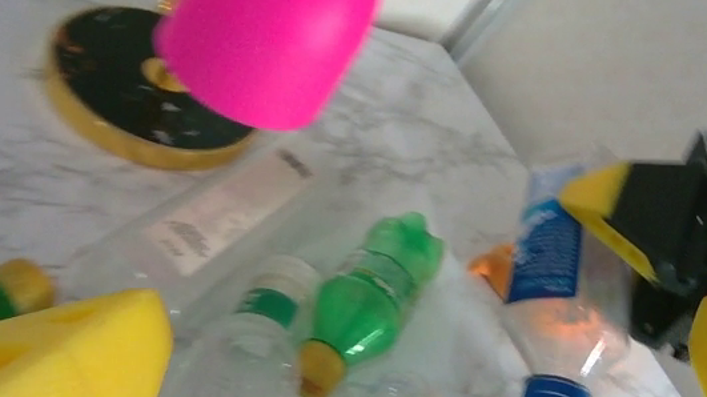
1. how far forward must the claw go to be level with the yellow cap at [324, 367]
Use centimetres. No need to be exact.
12 centimetres
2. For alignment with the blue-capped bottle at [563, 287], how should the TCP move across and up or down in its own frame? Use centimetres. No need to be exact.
Right by 6 centimetres, down by 10 centimetres
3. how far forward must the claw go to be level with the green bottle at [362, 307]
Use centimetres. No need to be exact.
16 centimetres
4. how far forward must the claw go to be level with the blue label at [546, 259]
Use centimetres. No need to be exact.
13 centimetres
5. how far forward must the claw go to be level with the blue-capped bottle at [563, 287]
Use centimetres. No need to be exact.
12 centimetres
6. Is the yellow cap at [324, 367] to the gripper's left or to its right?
Left
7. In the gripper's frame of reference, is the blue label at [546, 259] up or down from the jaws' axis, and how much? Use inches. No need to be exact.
Down by 4 inches
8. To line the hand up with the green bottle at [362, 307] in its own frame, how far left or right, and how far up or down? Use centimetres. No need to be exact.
Left by 4 centimetres, down by 16 centimetres
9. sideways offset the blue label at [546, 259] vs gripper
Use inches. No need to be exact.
Right by 2 inches
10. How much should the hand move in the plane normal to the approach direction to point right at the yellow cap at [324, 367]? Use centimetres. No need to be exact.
Left by 6 centimetres, down by 17 centimetres
